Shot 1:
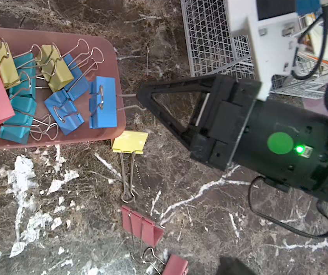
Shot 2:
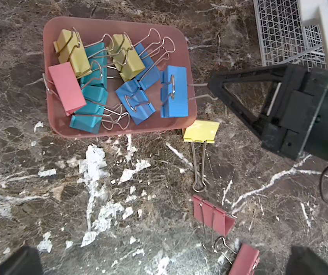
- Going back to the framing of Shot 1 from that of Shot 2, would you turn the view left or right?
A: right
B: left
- A
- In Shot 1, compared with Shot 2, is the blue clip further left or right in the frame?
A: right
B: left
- B
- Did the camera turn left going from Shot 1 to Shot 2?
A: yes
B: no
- A
